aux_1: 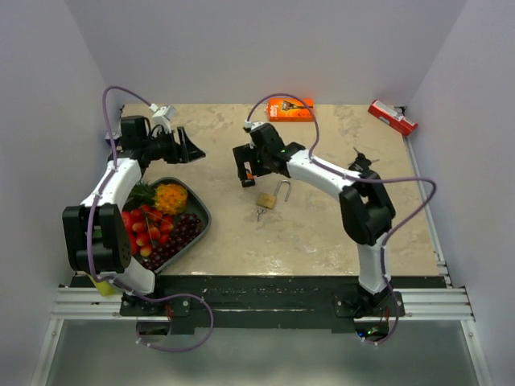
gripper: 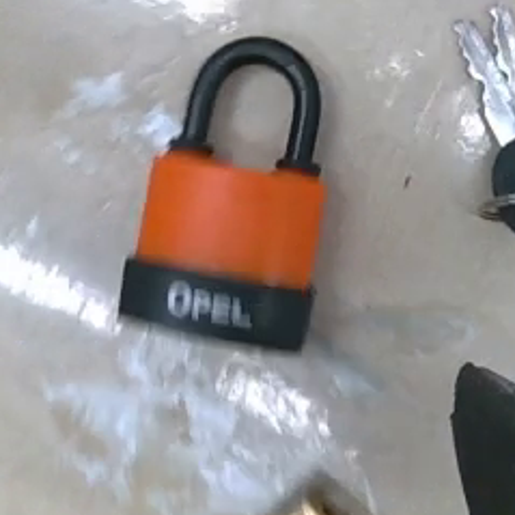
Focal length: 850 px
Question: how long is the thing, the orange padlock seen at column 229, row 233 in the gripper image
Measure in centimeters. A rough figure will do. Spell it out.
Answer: Seven centimetres.

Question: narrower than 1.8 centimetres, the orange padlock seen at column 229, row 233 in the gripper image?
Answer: No.

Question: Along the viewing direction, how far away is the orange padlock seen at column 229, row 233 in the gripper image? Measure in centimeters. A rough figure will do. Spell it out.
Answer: Twenty centimetres.

